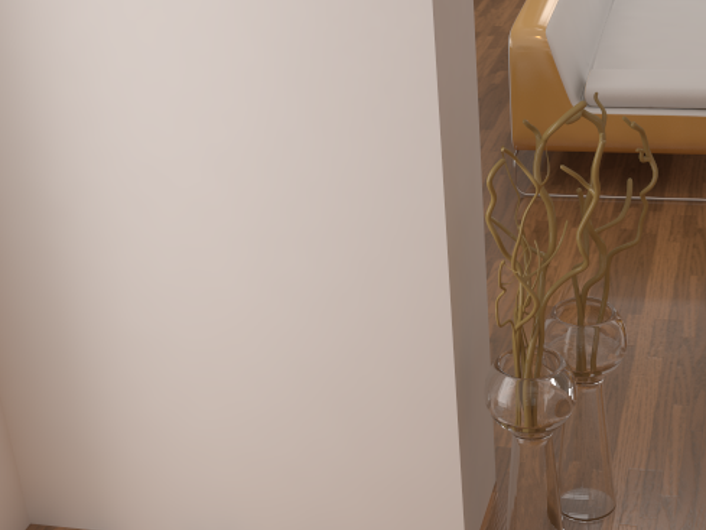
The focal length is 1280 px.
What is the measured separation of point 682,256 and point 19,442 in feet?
7.46

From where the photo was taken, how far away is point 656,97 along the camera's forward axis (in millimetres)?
4605

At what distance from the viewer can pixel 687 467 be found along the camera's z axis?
3.24 m

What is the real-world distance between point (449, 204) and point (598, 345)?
20.4 inches

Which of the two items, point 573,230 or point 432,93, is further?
point 573,230

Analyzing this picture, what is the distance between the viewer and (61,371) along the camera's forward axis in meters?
3.06

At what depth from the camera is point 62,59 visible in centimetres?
268

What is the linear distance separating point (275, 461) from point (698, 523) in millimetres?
1022

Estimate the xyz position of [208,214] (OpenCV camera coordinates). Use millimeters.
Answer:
(-303, -108, 2747)

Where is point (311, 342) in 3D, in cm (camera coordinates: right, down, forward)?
(-9, 17, 282)

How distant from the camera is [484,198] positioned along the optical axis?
16.1ft

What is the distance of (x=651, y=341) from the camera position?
12.5ft

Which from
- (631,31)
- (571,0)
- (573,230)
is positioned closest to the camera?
(573,230)

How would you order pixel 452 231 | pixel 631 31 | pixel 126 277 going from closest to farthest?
pixel 452 231 < pixel 126 277 < pixel 631 31

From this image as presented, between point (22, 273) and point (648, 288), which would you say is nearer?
point (22, 273)

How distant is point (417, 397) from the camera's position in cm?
280

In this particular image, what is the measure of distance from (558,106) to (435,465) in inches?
85.0

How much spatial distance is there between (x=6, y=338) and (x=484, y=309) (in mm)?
1113

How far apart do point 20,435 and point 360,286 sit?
3.30 ft

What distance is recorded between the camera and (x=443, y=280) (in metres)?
2.65

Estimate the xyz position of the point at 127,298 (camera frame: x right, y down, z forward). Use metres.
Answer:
(-0.50, 0.07, 2.91)

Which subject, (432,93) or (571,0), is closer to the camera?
(432,93)

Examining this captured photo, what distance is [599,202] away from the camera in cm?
477
